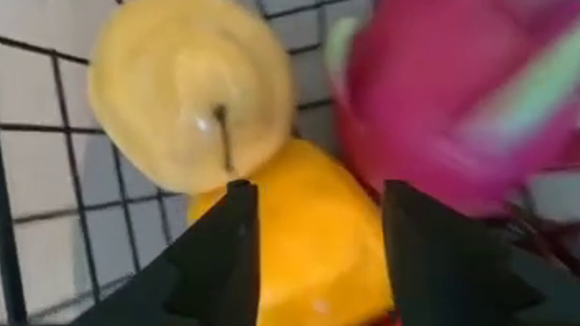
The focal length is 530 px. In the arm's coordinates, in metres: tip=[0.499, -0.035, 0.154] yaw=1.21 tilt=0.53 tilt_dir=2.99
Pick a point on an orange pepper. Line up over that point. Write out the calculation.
Orange pepper: at (306, 254)
Spot straight below the gripper: (317, 206)
Gap right in the image ≈ -0.004 m
Gap up in the image ≈ -0.017 m
Image right, in the arm's axes = (cos(yaw), sin(yaw)) = (cos(1.21), sin(1.21)) = (0.353, 0.936)
Image up, in the arm's axes = (-sin(yaw), cos(yaw)) = (-0.936, 0.353)
Move = gap right × image right + gap up × image up = -0.004 × (0.353, 0.936) + (-0.017) × (-0.936, 0.353) = (0.015, -0.010) m
Target = tip + move = (0.499, -0.035) + (0.015, -0.010) = (0.514, -0.045) m
Length of the move = √(0.015² + (-0.010)²) = 0.018 m
Lined up before the move (within 0.02 m)? 0.018 < 0.02, so yes
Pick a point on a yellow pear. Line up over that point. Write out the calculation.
Yellow pear: at (191, 96)
Spot straight below the gripper: (317, 206)
Gap right in the image ≈ -0.040 m
Gap up in the image ≈ 0.035 m
Image right, in the arm's axes = (cos(yaw), sin(yaw)) = (cos(1.21), sin(1.21)) = (0.353, 0.936)
Image up, in the arm's axes = (-sin(yaw), cos(yaw)) = (-0.936, 0.353)
Move = gap right × image right + gap up × image up = -0.040 × (0.353, 0.936) + 0.035 × (-0.936, 0.353) = (-0.047, -0.025) m
Target = tip + move = (0.499, -0.035) + (-0.047, -0.025) = (0.452, -0.060) m
Length of the move = √((-0.047)² + (-0.025)²) = 0.053 m
Lined up before the move (within 0.02 m)? 0.053 ≥ 0.02, so no
